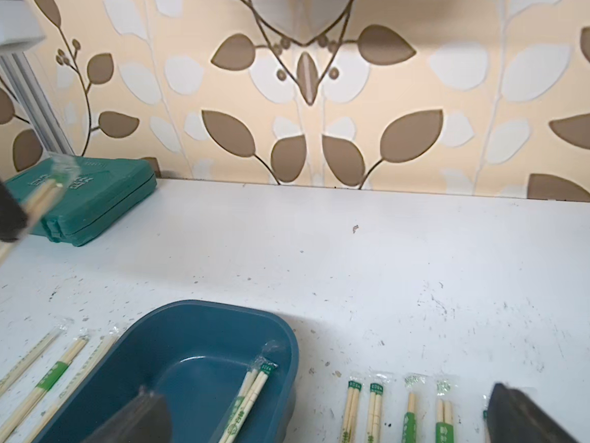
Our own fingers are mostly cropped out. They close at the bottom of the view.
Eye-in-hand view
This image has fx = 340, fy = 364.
right of the claw: the dark teal plastic tray at [186, 350]?
Answer:
No.
What is the forward (approach-axis) distance from the jaw tips to the dark teal plastic tray at [186, 350], in cm?
Answer:
~19.3 centimeters.
